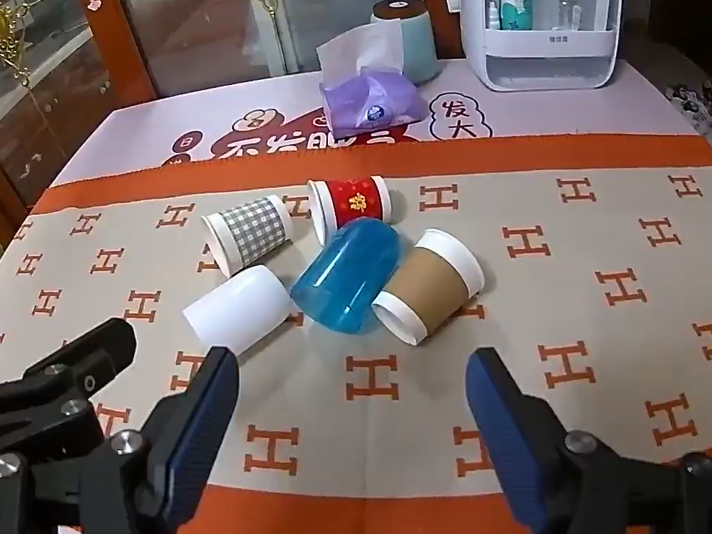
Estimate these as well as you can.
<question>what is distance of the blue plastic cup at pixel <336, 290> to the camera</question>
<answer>36.6 centimeters</answer>
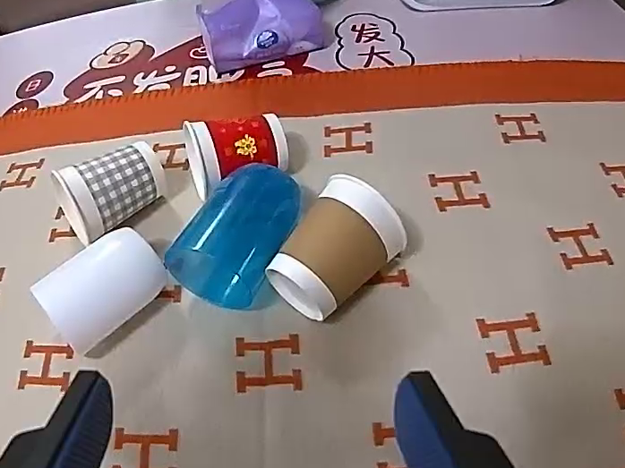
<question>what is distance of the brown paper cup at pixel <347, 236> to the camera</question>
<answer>35.7 centimeters</answer>
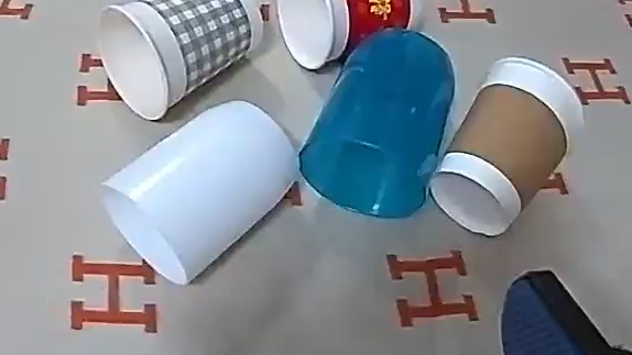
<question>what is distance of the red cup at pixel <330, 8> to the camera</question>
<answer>39.8 centimeters</answer>
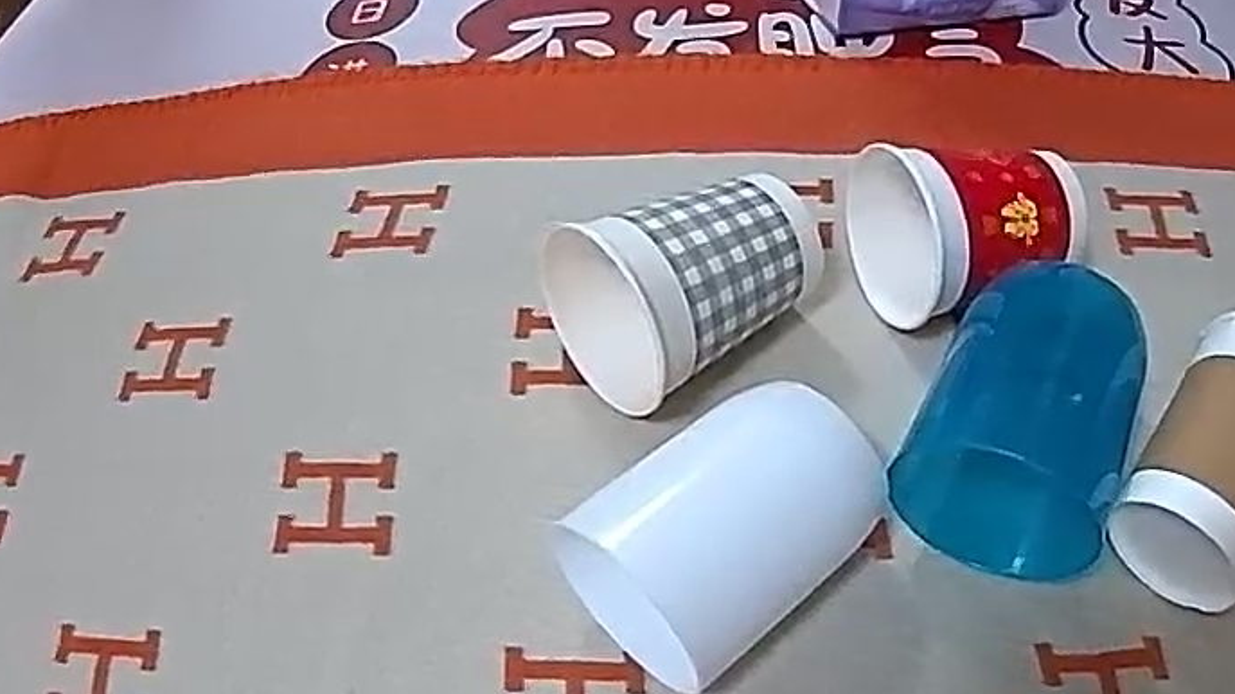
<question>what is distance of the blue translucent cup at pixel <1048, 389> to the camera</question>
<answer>33.6 centimeters</answer>
